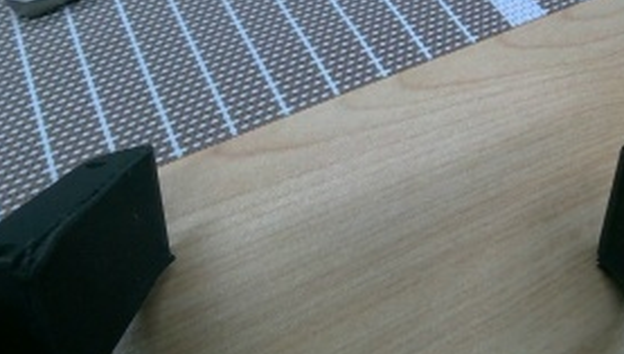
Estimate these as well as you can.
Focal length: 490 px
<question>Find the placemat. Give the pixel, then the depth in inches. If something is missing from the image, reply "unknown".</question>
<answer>x=217, y=52, 5.0 inches</answer>
